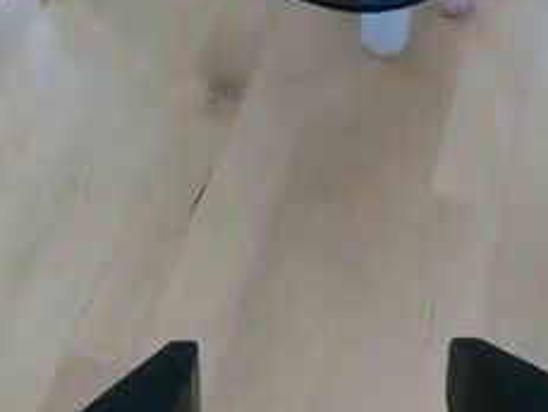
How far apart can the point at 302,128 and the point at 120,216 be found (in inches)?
5.48

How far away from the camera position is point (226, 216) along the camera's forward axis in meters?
0.509

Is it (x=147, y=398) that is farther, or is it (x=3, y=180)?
(x=3, y=180)

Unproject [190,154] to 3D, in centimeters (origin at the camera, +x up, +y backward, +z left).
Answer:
(3.6, -54.0, 5.9)

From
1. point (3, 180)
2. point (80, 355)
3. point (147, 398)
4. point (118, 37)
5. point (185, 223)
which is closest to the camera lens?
point (147, 398)

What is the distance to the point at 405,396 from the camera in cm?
43.2

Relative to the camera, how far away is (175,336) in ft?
1.534

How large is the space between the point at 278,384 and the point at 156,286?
103 mm

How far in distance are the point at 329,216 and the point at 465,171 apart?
95 millimetres

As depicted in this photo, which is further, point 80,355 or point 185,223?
point 185,223

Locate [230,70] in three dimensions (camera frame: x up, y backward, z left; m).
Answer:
(0.100, -0.577, 0.032)

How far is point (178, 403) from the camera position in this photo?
8.3 centimetres

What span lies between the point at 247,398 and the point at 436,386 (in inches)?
4.24

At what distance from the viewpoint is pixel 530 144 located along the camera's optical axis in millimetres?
514

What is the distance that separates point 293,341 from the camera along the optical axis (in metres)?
0.457

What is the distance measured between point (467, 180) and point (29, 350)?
0.979 ft

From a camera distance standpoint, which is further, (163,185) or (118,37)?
(118,37)

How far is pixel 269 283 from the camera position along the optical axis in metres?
0.480

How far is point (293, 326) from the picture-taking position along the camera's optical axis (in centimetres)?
46.2

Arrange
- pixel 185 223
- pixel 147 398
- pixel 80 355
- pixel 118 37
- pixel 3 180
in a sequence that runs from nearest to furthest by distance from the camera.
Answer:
pixel 147 398, pixel 80 355, pixel 185 223, pixel 3 180, pixel 118 37

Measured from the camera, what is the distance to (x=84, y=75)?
59.2 centimetres

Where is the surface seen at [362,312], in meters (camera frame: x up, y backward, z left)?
(-0.064, -0.462, -0.053)

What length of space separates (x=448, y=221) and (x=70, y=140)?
0.273 m
